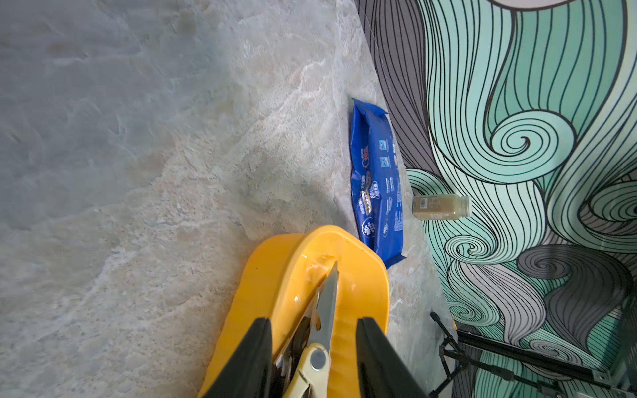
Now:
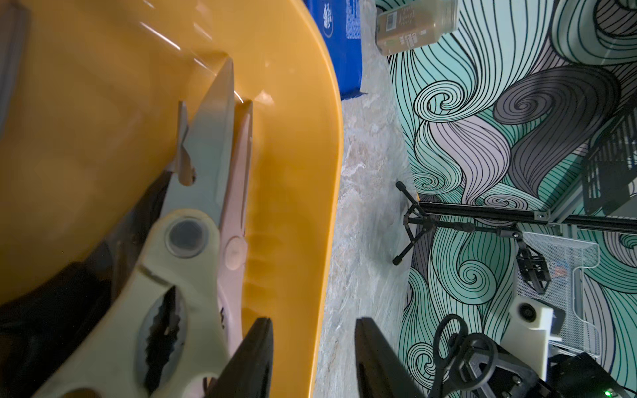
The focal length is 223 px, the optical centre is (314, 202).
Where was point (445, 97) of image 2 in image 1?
[471, 246]
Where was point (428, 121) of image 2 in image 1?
[458, 261]
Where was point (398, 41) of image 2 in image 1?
[428, 216]
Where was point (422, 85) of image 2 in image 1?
[450, 235]
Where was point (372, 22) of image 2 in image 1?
[409, 202]
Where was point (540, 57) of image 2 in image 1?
[546, 235]
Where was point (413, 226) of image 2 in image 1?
[449, 359]
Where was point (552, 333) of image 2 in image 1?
out of view
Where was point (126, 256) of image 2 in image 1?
[296, 364]
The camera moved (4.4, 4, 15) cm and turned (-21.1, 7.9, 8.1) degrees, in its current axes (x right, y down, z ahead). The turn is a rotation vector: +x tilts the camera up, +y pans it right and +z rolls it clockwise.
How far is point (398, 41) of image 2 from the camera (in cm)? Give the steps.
Match in image 1: (428, 216)
Lens distortion: small, but non-square pixels can throw off triangulation
Estimated depth: about 32.9 cm
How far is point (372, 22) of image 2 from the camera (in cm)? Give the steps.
Match in image 1: (409, 202)
Lens distortion: small, but non-square pixels can throw off triangulation
Estimated depth: about 32.5 cm
